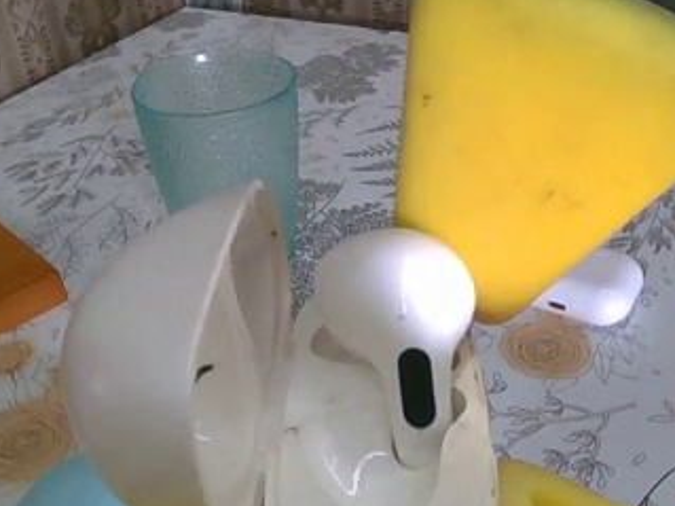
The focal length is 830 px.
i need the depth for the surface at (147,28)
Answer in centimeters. 74.4 cm.
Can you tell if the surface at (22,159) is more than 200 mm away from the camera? Yes.
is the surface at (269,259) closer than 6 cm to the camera No.
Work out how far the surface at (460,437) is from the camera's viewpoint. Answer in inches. 2.9 in.
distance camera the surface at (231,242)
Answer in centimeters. 7.7 cm.
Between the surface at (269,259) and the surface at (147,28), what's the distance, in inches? 27.7 in.
